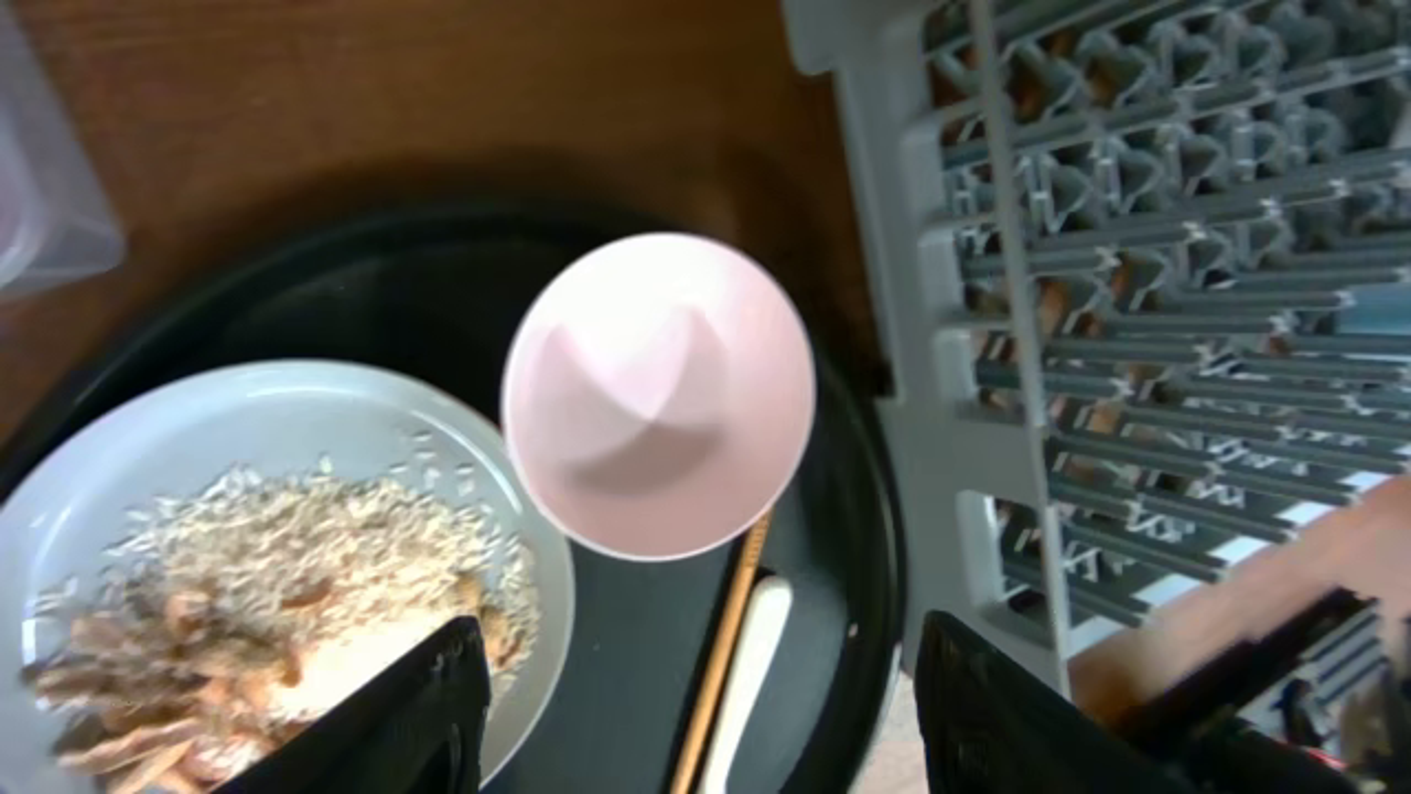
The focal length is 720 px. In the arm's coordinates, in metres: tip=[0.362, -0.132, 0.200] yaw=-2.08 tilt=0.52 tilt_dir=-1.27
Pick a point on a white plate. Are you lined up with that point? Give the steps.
White plate: at (272, 415)
Spot straight below the gripper: (530, 456)
Gap right in the picture ≈ -0.084 m
Gap up in the picture ≈ 0.014 m
Picture right, in the arm's axes = (cos(yaw), sin(yaw)) = (cos(-2.08), sin(-2.08)) = (-0.487, -0.873)
Picture up, in the arm's axes = (-sin(yaw), cos(yaw)) = (0.873, -0.487)
Move = gap right * picture right + gap up * picture up = -0.084 * (-0.487, -0.873) + 0.014 * (0.873, -0.487) = (0.053, 0.067) m
New position = tip + move = (0.362, -0.132) + (0.053, 0.067) = (0.415, -0.065) m
Length of the move = sqrt(0.053^2 + 0.067^2) = 0.085 m
Lined up (within 0.02 m)? 0.085 >= 0.02, so no
